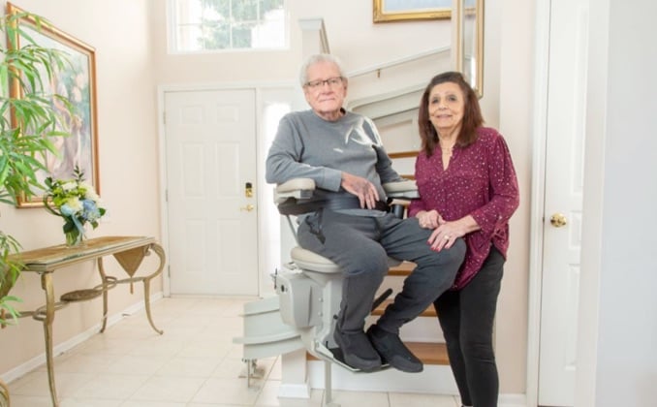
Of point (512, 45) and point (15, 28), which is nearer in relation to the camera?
point (15, 28)

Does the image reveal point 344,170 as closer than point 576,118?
Yes

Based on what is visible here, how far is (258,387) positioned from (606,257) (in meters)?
1.93

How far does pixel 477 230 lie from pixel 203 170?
3165 millimetres

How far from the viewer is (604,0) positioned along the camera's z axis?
789 millimetres

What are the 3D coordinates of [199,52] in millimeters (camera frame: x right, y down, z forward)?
(-1309, -1524, 3787)

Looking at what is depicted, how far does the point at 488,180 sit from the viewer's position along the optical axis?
1327 mm

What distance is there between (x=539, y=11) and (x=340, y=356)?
173 centimetres

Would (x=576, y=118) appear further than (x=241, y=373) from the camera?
No

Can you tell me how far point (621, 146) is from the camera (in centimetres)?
79

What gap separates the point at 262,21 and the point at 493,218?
135 inches

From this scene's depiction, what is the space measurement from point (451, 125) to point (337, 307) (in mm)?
766

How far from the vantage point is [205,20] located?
388cm

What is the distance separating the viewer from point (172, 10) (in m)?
3.83

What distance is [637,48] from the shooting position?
2.55ft

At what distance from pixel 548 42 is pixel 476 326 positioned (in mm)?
1338

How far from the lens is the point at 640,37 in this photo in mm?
775

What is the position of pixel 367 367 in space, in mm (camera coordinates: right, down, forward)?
(125, 523, 1191)

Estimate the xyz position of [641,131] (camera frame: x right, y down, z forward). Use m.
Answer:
(0.66, -0.15, 0.79)

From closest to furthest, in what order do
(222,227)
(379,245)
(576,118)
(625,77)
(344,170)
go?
1. (625,77)
2. (379,245)
3. (344,170)
4. (576,118)
5. (222,227)

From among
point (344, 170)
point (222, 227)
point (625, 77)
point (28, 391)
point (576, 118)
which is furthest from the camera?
point (222, 227)

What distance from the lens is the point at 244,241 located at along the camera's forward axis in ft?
12.6

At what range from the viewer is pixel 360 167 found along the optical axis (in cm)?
150
